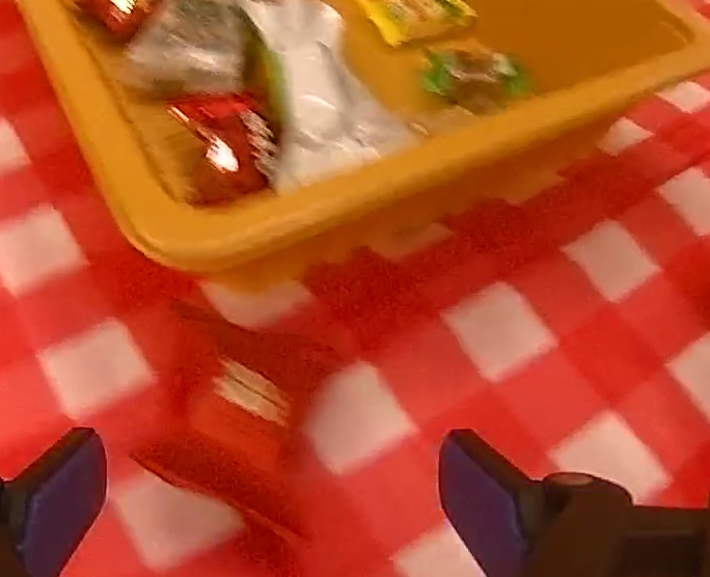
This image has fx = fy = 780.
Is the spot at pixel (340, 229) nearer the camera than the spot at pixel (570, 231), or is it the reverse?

spot at pixel (340, 229)

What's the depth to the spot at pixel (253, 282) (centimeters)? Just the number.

21.7

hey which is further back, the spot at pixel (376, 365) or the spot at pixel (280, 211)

spot at pixel (376, 365)

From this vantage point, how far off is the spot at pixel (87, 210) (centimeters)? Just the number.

23.9

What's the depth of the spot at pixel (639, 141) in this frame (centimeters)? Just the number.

28.4

